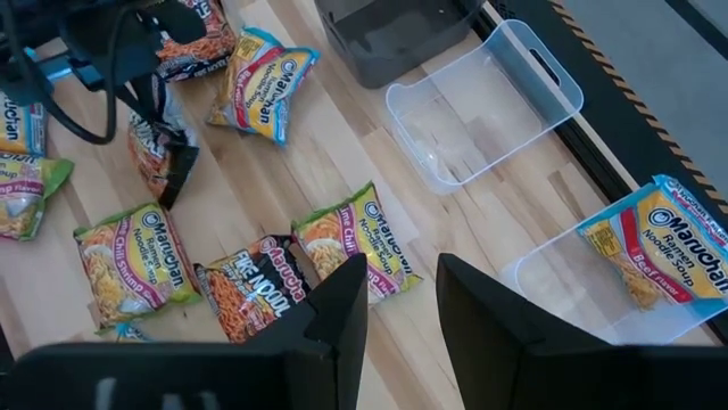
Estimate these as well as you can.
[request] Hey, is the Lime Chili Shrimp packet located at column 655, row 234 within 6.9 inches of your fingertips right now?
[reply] no
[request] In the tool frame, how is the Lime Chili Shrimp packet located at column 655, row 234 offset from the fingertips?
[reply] right 11.2 inches, down 4.0 inches, forward 9.8 inches
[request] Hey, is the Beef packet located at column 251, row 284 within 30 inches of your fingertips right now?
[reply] yes
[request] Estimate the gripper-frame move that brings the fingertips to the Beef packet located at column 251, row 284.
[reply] left 5.5 inches, down 6.4 inches, forward 9.9 inches
